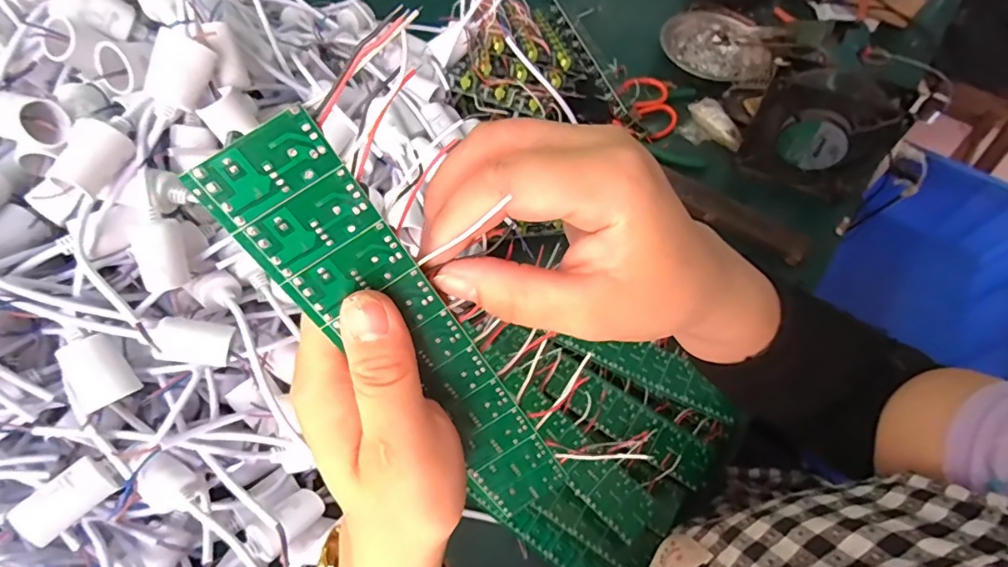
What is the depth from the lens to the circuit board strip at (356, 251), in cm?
19.1
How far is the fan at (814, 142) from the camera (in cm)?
51.1
